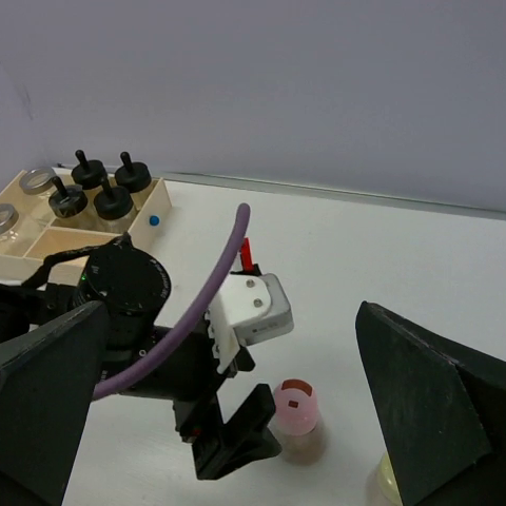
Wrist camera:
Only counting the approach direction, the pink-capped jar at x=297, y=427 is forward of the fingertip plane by 5.4 cm.
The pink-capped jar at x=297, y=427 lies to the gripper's right.
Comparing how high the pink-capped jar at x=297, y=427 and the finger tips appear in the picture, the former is lower.
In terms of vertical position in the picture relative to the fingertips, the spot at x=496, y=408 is further down.
